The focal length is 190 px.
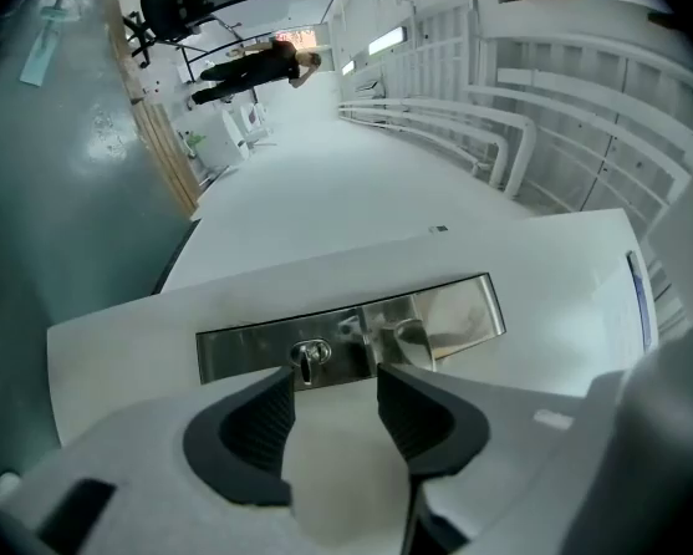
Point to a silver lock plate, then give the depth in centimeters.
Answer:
[353, 334], 17.3 centimeters

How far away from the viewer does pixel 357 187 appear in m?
1.318

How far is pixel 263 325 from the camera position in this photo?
0.567 ft

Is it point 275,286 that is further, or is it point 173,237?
point 173,237

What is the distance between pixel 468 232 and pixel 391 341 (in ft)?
0.570

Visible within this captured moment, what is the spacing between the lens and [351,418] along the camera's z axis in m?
0.151

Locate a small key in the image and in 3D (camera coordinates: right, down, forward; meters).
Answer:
[310, 359], at (-0.033, 0.076, 0.164)

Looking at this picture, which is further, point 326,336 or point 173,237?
point 173,237

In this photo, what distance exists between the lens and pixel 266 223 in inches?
45.33

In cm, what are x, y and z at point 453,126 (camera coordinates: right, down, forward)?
(97.2, -133.6, 129.7)

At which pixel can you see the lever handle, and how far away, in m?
(409, 336), 0.162 m

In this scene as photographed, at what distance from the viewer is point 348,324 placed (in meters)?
0.175

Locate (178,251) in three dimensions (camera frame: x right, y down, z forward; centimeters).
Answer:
(-104.1, -16.2, 91.5)

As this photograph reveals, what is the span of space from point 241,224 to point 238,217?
0.403ft

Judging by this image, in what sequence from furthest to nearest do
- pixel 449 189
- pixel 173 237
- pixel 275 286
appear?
pixel 449 189, pixel 173 237, pixel 275 286

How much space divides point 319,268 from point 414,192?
4.184 ft

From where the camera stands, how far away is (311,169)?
157.3cm

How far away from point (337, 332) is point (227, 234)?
4.191 feet

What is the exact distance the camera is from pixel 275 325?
17.3cm

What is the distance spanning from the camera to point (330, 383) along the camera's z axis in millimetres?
160
